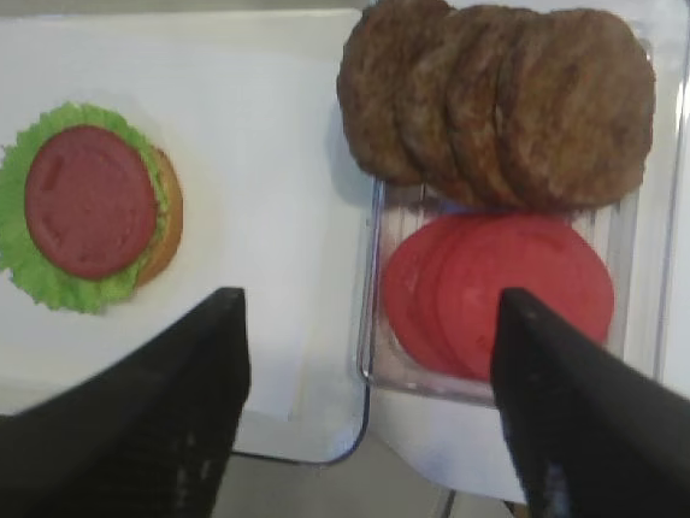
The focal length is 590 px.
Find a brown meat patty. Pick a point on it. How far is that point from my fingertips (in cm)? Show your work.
Where the fingertips would meet: pixel (370, 331), depth ≈ 12.2 cm
Brown meat patty: pixel (577, 96), depth ≈ 26.5 cm
Ahead = object depth - fingertip depth = 26.5 - 12.2 = 14.3 cm
Right of the fingertips ≈ 9.2 cm
Down from the fingertips ≈ -7.6 cm
Distance = √(ahead² + right² + down²) = √(14.3² + 9.2² + (-7.6)²) = 18.6 cm
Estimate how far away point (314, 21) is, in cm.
33.9
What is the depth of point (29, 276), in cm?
34.6
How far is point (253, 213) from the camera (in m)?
0.34
